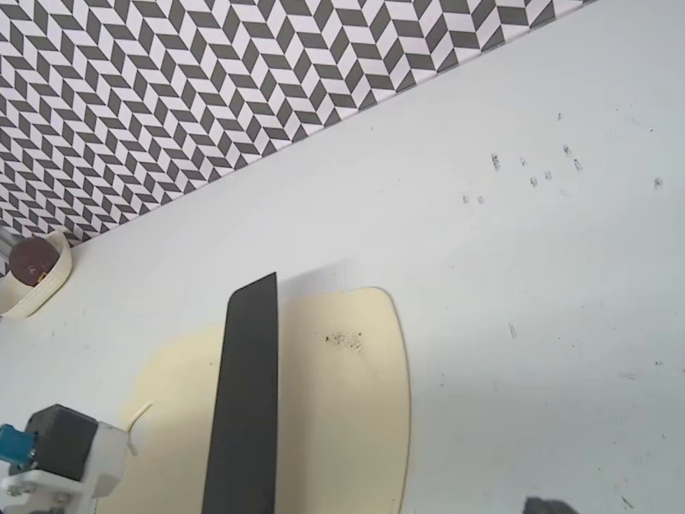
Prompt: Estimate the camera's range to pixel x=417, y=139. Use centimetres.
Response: Roughly 48.2 centimetres.

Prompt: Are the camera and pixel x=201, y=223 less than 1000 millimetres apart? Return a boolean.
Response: True

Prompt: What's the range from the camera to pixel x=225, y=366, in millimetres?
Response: Roughly 364 millimetres.

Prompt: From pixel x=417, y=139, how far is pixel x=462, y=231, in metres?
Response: Roughly 0.126 metres.

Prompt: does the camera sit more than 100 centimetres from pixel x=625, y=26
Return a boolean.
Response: False

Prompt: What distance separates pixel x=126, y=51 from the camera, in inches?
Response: Roughly 20.7 inches.

